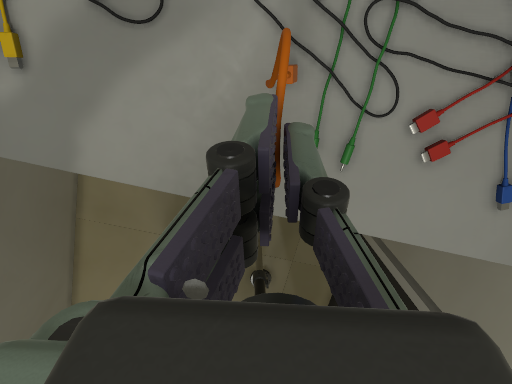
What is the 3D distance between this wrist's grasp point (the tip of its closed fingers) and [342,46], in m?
0.33

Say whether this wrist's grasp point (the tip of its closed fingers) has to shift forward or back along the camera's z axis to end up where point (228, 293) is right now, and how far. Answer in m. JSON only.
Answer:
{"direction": "back", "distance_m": 0.035}

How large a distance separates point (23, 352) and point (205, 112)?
400mm

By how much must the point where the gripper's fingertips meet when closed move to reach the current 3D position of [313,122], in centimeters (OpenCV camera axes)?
(7.0, -8.2, 29.4)

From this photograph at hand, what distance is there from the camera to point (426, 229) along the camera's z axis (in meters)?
0.49

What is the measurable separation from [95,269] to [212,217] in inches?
60.86

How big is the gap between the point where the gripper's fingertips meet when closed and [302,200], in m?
0.04

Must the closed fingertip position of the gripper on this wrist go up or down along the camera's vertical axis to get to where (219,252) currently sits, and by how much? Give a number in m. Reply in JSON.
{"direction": "down", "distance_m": 0.031}

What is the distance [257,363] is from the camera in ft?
0.07

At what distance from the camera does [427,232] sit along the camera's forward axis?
1.599 feet

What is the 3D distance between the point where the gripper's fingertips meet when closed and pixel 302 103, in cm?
30.9

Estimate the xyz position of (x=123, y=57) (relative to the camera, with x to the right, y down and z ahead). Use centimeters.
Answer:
(-17.0, -17.3, 39.3)

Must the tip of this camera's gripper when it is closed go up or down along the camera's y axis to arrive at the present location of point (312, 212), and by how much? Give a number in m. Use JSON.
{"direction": "down", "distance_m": 0.021}

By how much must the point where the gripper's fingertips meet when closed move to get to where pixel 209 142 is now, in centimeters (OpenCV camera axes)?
(-7.6, -5.5, 30.1)

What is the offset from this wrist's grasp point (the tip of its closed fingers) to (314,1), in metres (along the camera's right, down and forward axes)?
(0.061, -0.217, 0.241)

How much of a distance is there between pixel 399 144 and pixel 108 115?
409 mm

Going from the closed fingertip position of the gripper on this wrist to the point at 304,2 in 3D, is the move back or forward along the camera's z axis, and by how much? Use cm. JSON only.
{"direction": "forward", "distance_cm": 24.6}

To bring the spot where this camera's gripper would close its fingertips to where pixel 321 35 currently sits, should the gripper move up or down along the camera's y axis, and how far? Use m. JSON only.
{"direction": "up", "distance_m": 0.185}

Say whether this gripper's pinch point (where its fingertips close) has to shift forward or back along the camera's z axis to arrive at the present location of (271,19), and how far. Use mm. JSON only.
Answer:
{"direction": "forward", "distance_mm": 251}

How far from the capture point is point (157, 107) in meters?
0.41
